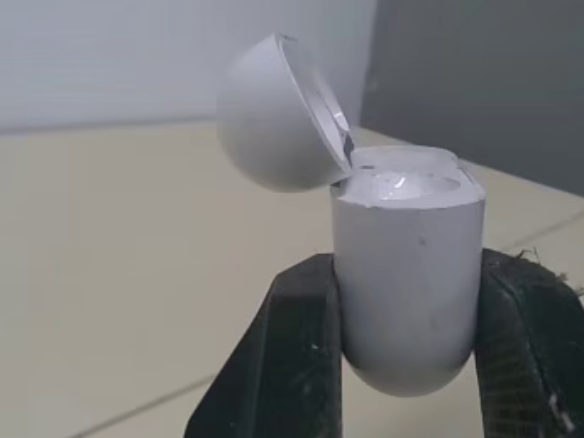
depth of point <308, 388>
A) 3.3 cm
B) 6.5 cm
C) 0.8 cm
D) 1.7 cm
B)
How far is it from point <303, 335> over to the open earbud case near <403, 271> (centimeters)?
1.6 cm.
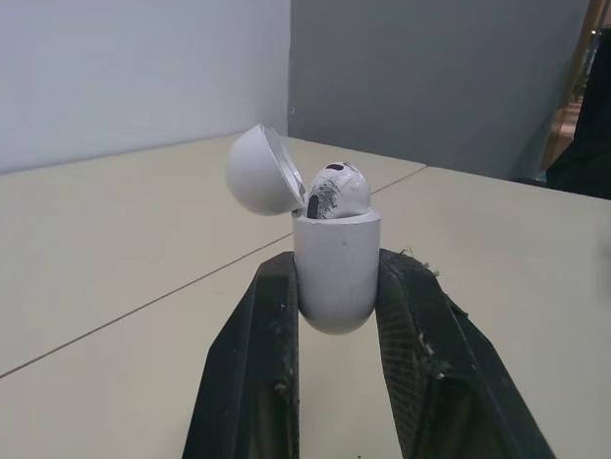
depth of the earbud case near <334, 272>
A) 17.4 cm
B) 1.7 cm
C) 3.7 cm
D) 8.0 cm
D)
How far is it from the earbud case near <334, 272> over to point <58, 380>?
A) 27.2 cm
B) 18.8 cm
B)
